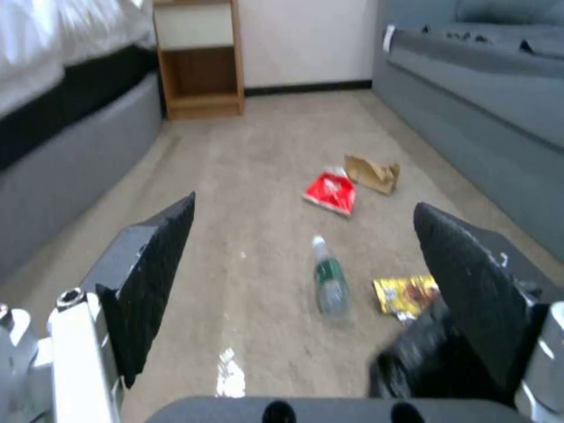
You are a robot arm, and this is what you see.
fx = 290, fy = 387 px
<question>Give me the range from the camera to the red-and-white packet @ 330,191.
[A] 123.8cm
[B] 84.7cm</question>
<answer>B</answer>
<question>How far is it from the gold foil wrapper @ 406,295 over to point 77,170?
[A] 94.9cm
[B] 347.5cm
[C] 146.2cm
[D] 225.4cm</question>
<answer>A</answer>
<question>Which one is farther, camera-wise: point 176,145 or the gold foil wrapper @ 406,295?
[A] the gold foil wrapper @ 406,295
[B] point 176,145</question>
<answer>B</answer>
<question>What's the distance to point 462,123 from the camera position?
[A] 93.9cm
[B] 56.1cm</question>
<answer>A</answer>
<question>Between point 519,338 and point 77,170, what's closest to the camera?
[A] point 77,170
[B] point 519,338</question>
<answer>B</answer>
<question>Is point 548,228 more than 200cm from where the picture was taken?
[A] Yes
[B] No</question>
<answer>B</answer>
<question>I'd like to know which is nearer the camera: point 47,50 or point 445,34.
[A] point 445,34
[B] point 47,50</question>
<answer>B</answer>
